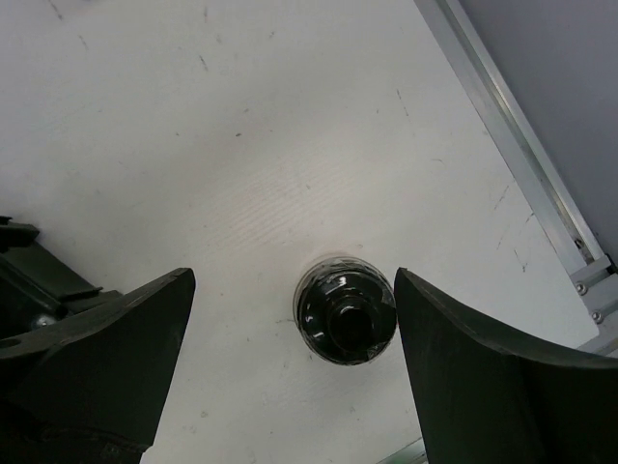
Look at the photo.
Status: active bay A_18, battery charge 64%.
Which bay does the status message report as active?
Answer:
Bay A_18
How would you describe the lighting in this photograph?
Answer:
Rather dim and muted
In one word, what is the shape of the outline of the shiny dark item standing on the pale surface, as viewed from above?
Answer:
Round
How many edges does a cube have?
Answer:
Twelve edges
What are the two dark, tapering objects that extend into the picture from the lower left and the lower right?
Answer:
They are the two fingers of a gripper.
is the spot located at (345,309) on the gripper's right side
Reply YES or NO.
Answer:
YES.
